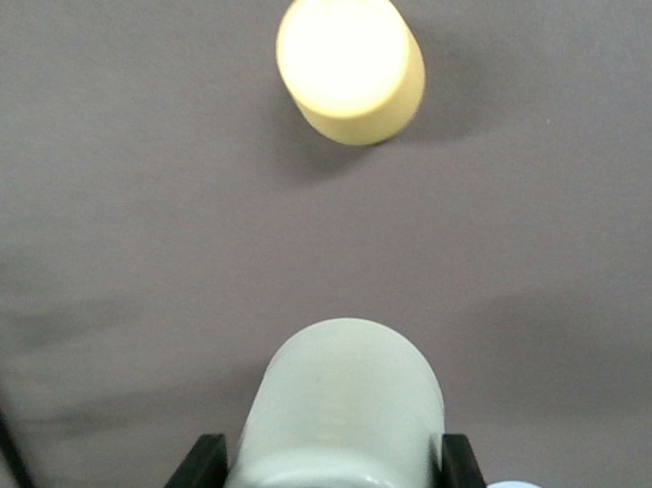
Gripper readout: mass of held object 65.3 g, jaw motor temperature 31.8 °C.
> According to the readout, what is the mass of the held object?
65.3 g
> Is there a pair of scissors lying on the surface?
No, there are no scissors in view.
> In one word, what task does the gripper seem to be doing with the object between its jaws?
Grasping
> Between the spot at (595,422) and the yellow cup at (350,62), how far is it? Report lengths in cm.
Around 27.0cm.
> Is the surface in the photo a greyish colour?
Yes, the surface is grey.
